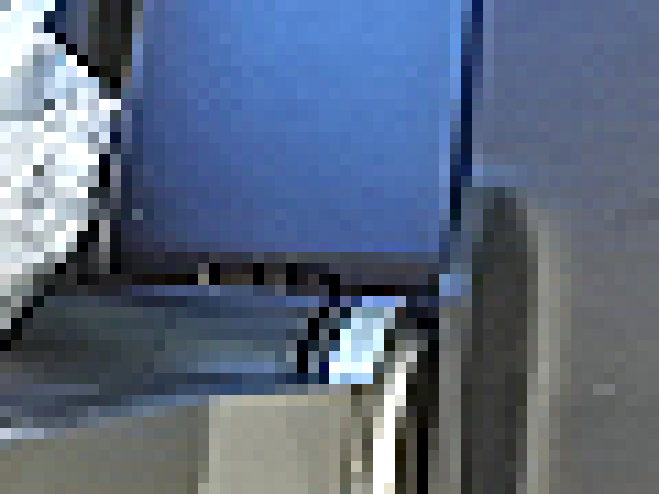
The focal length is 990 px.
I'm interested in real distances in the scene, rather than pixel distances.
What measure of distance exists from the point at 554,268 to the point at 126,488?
8.38 inches

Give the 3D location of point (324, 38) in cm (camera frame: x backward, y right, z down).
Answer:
(-45.5, -0.3, -9.4)

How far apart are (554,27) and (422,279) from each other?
113 mm

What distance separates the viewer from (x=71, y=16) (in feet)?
1.65

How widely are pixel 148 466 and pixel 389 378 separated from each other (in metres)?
0.13

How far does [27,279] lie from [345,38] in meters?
0.17

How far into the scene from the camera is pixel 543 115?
1.278ft

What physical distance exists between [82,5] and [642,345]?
1.033 feet

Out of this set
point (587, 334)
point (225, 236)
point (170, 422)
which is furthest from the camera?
point (225, 236)

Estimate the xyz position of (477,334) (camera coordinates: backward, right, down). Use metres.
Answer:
(-0.386, 0.058, 0.035)

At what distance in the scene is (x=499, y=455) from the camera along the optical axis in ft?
1.25

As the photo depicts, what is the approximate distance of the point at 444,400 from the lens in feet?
1.22

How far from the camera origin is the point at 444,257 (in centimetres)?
40.6

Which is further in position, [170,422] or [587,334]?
[587,334]

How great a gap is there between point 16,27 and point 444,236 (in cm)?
19.2

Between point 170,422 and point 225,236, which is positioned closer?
point 170,422

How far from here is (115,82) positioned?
49.2 cm

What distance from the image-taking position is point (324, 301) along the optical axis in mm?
363

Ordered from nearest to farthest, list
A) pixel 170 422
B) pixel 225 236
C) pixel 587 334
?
1. pixel 170 422
2. pixel 587 334
3. pixel 225 236

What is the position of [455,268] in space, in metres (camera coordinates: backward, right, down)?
(-0.390, 0.049, 0.009)

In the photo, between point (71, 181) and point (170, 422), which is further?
point (71, 181)

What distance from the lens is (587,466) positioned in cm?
37.3

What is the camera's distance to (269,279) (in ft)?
1.47
